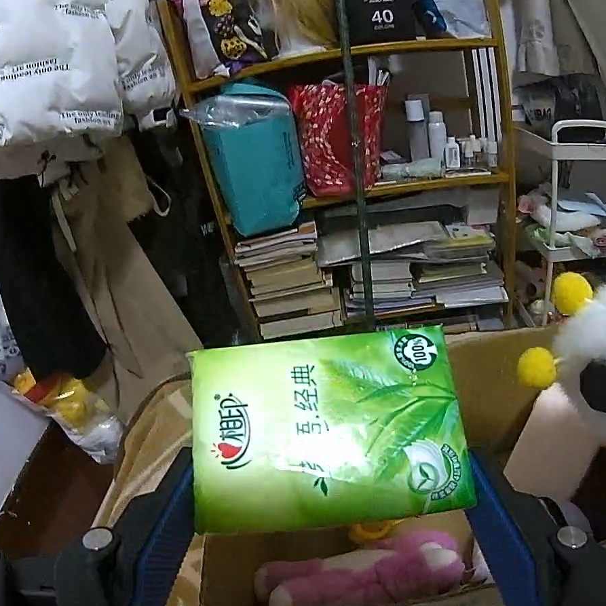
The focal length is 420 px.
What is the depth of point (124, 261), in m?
0.814
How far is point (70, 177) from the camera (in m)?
0.654
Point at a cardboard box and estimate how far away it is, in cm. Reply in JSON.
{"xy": [496, 405], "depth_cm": 26.1}
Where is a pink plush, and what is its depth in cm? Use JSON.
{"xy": [413, 564], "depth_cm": 17.8}
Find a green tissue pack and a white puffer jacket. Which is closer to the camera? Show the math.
Green tissue pack: pixel (334, 429), depth ≈ 10.1 cm
White puffer jacket: pixel (59, 47), depth ≈ 39.5 cm
Compare the depths: 10.1 < 39.5
Closer: green tissue pack
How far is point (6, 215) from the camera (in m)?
0.592
